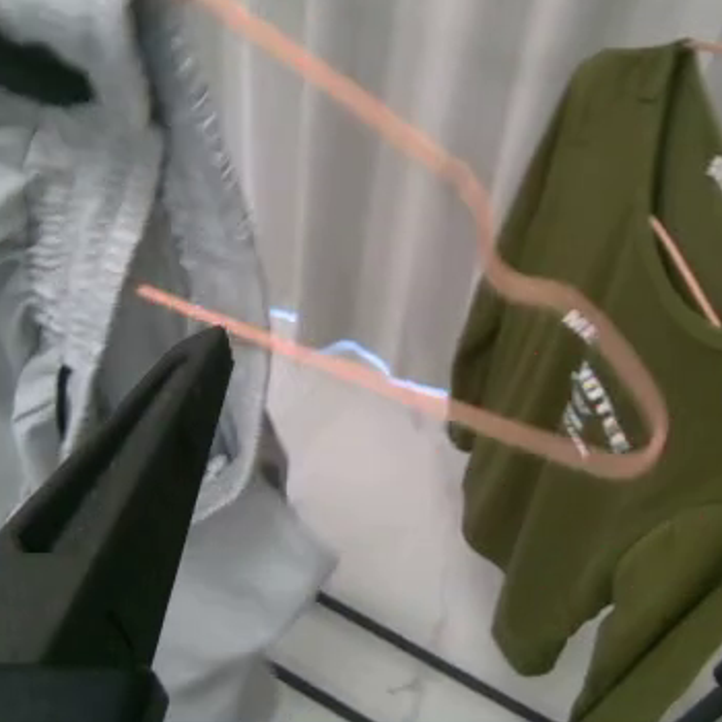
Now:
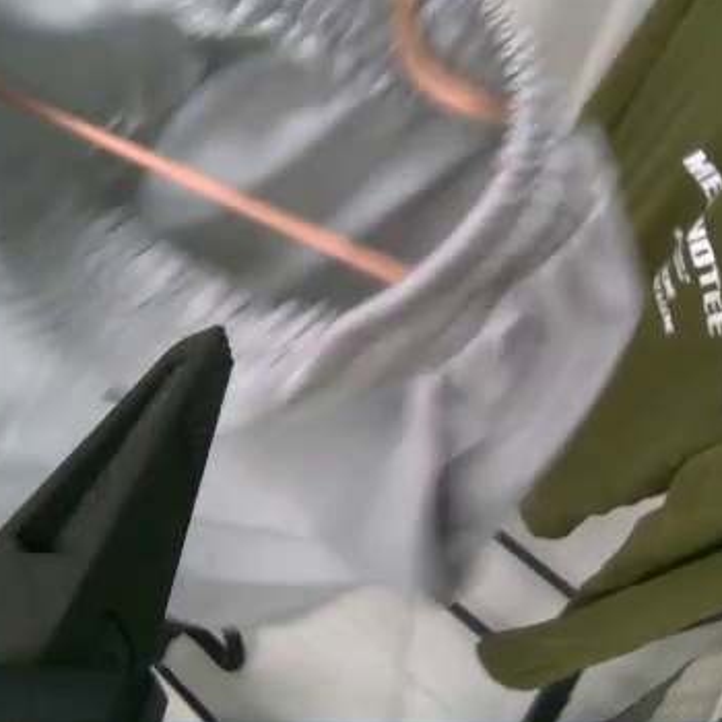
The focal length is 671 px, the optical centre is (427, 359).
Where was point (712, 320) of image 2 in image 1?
[614, 440]
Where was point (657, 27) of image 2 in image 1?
[520, 224]
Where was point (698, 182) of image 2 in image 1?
[578, 333]
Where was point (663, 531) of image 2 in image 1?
[617, 635]
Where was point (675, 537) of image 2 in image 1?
[627, 638]
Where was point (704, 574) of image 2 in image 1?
[659, 660]
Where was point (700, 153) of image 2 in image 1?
[574, 312]
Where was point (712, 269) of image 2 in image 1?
[603, 399]
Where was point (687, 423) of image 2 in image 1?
[614, 531]
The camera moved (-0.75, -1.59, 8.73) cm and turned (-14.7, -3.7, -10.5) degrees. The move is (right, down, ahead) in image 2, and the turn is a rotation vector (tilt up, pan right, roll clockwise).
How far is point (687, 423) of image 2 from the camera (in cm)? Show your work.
Same point in image 1: (614, 531)
Lens distortion: small
With the camera's turn undone = (614, 531) rotated by (14.7, 3.7, 10.5) degrees = (635, 392)
Parallax in x = 635 - 687 = -52 px
Pixels from centre = 635 - 427 = 208 px
Depth = (focal length * move right - pixels from centre * move ahead) / parallax = (671 * (-0.75) - 208 * 8.73) / (-52) = (-503.25 - 1815.84) / (-52) = -2319.09 / (-52) = 44.6 cm
